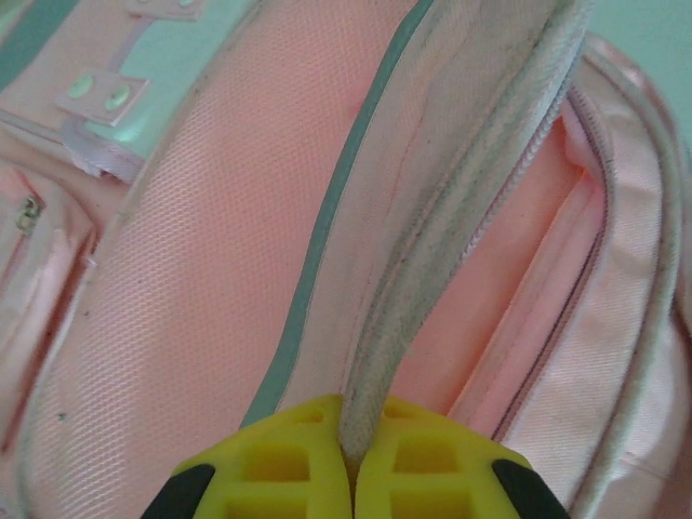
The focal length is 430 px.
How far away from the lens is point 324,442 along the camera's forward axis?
0.07 metres

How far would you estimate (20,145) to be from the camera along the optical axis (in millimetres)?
228

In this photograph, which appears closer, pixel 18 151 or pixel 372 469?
pixel 372 469

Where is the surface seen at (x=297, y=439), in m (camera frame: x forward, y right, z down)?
(0.071, -0.008, 0.031)

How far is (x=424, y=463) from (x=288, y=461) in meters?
0.02

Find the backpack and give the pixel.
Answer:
[195,270]

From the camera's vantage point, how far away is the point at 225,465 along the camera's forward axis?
0.207 feet

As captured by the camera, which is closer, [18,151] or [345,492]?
[345,492]

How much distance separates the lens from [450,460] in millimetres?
67

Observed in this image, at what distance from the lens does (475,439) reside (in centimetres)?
7.0

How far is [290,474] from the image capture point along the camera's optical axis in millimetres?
70

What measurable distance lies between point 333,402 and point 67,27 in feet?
0.88

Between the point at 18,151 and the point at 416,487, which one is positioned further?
the point at 18,151

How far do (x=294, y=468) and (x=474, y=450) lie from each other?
1.15 inches

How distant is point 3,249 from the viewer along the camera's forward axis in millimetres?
220

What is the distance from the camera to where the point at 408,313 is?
0.07 meters

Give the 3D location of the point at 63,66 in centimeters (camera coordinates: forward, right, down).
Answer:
(23.2, -15.6, -10.5)
